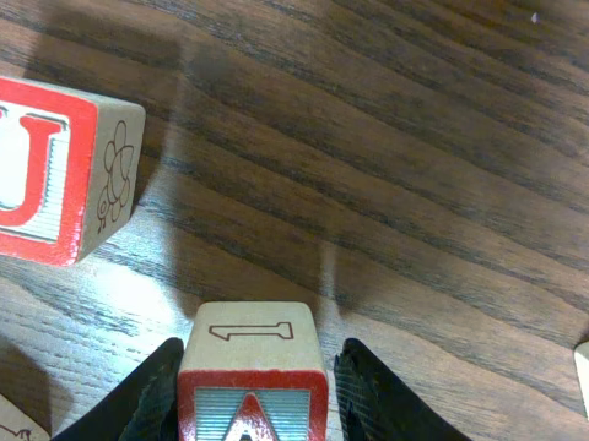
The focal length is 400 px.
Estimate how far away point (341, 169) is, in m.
0.097
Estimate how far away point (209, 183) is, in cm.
9.8
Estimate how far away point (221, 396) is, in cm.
7.7
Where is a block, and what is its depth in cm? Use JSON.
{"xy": [25, 147], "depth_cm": 6.6}
